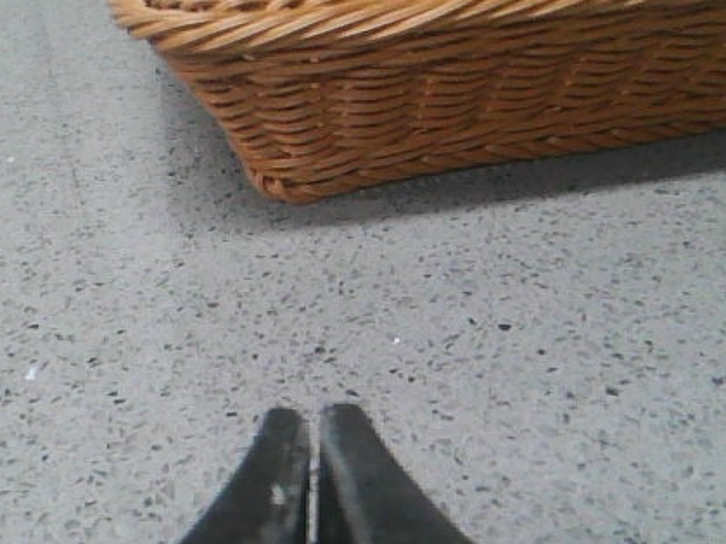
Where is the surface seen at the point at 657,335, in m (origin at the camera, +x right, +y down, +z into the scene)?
(0.069, 0.015, 0.208)

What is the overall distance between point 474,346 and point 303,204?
8.0 centimetres

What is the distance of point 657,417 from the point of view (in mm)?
187

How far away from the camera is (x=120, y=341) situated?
212 millimetres

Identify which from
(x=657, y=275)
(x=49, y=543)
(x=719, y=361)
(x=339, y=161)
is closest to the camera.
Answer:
(x=49, y=543)

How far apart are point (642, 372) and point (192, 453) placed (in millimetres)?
102

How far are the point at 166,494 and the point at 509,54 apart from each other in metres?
0.137

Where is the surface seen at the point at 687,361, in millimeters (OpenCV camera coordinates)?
(73, 20, 200)

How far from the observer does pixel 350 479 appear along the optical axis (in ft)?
0.310

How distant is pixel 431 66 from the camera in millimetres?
219

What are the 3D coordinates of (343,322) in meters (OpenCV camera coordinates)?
(-0.005, 0.013, 0.215)

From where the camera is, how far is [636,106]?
10.24 inches

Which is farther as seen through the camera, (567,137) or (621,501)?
(567,137)

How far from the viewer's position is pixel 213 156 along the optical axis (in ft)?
0.948

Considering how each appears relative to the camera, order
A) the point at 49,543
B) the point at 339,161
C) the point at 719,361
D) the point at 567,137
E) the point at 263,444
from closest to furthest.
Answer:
the point at 263,444 → the point at 49,543 → the point at 719,361 → the point at 339,161 → the point at 567,137

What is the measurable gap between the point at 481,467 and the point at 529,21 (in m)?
0.108

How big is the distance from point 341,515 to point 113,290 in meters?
0.154

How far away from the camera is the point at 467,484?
173 mm

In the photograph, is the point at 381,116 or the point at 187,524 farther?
the point at 381,116

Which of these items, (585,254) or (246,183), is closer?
(585,254)

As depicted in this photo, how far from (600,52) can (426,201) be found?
64 mm

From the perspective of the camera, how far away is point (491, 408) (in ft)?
0.623

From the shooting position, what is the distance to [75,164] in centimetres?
28.7
